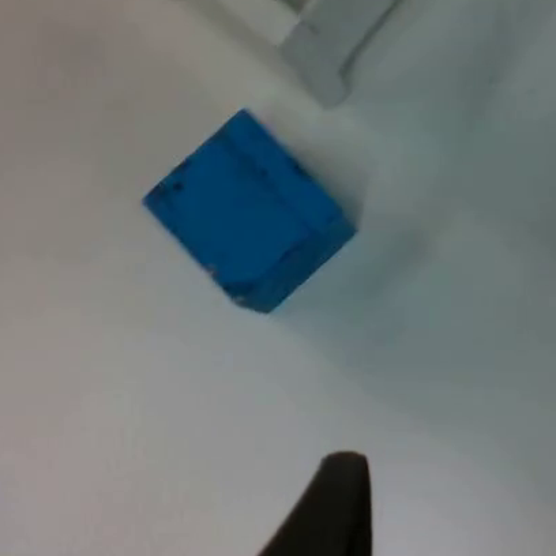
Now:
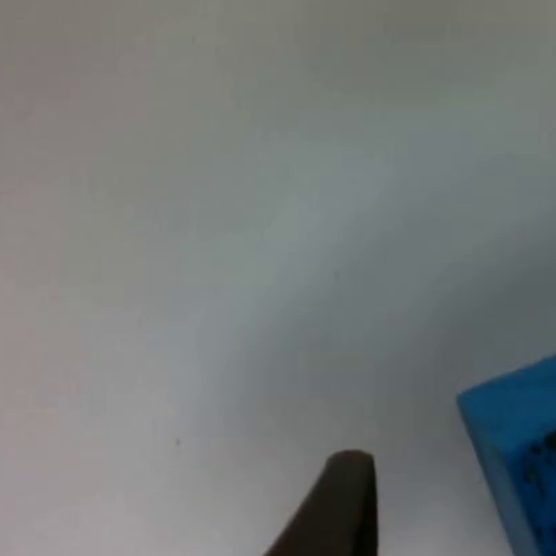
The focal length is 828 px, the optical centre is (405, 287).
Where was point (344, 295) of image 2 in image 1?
[115, 204]
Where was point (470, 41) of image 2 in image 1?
[133, 71]
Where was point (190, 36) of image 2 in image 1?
[8, 120]
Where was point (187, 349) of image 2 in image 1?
[53, 254]
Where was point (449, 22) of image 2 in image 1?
[120, 67]
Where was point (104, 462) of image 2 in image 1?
[34, 317]
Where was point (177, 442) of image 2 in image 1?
[63, 296]
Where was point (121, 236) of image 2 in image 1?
[8, 216]
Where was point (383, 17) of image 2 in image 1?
[90, 77]
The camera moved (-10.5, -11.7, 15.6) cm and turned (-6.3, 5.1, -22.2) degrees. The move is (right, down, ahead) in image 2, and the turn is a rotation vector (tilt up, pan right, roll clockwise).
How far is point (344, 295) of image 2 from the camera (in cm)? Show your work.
Match in image 1: (115, 204)
Lens distortion: small
With the camera's turn undone = (115, 204) rotated by (6.3, -5.1, 22.2) degrees = (98, -17)
Parallax in y = -17 - 295 = -312 px
Pixels from centre = -17 - 287 = -304 px
Depth = (focal length * move down - pixels from centre * move ahead) / parallax = (828 * (-11.7) - (-304) * 15.6) / (-312) = (-9687.6 - (-4742.4)) / (-312) = -4945.2 / (-312) = 15.8 cm
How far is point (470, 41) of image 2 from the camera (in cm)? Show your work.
Match in image 1: (133, 71)
Lens distortion: small
With the camera's turn undone = (133, 71) rotated by (6.3, -5.1, 22.2) degrees = (166, -145)
Parallax in x = 166 - 470 = -304 px
Pixels from centre = 166 - 405 = -239 px
Depth = (focal length * move right - pixels from centre * move ahead) / parallax = (828 * (-10.5) - (-239) * 15.6) / (-304) = (-8694 - (-3728.4)) / (-304) = -4965.6 / (-304) = 16.3 cm
